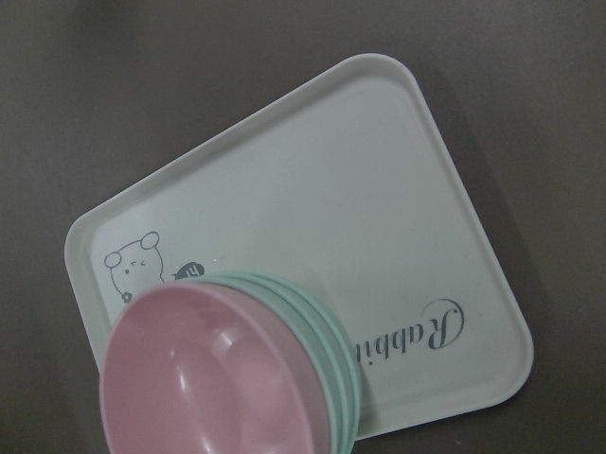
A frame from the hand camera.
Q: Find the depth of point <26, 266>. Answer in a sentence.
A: The distance from the camera to point <26, 266> is 15.6 in.
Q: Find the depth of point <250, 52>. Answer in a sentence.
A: The distance from the camera to point <250, 52> is 12.2 in.
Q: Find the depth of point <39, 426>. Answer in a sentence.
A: The distance from the camera to point <39, 426> is 15.4 in.
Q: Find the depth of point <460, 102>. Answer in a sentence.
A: The distance from the camera to point <460, 102> is 10.2 in.
